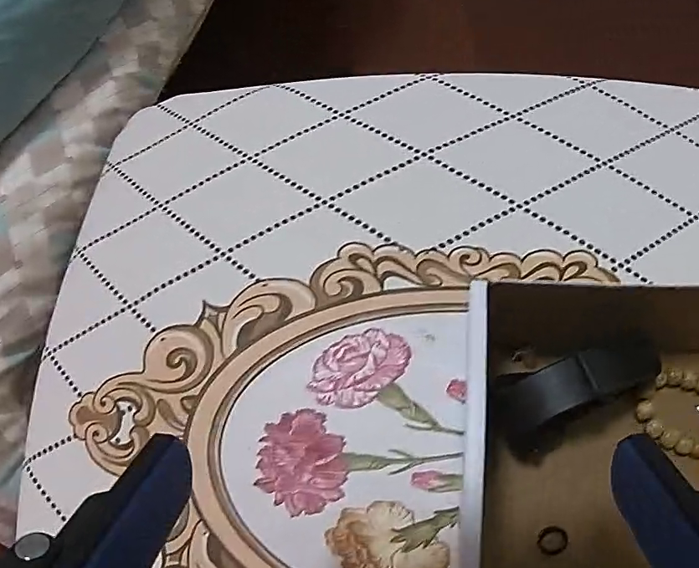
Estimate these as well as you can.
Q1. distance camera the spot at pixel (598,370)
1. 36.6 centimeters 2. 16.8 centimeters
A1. 2. 16.8 centimeters

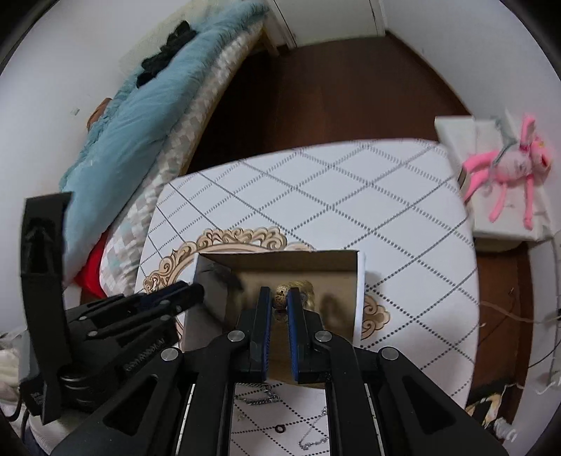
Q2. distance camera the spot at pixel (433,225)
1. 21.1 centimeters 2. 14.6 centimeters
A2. 1. 21.1 centimeters

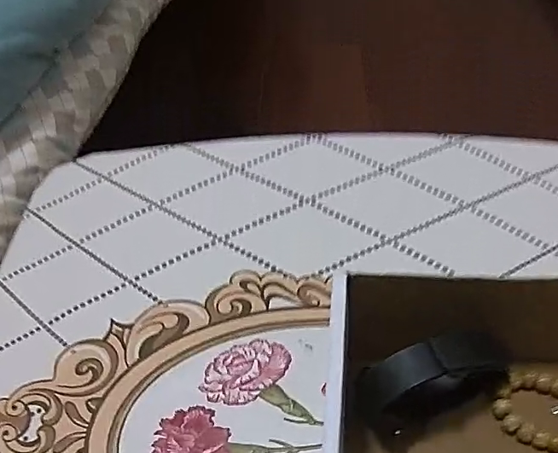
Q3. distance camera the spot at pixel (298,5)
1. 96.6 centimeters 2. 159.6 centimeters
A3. 2. 159.6 centimeters

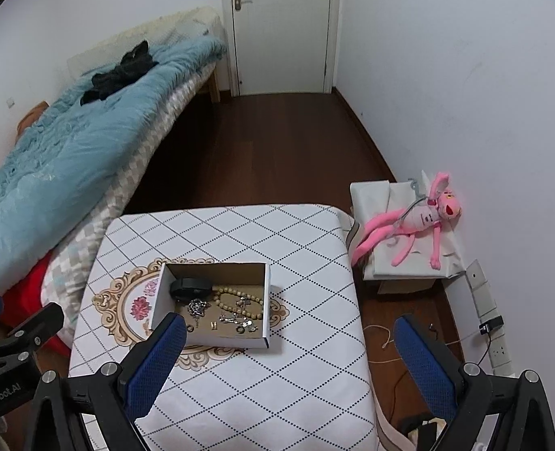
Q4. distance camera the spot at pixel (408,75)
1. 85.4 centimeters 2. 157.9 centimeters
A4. 1. 85.4 centimeters

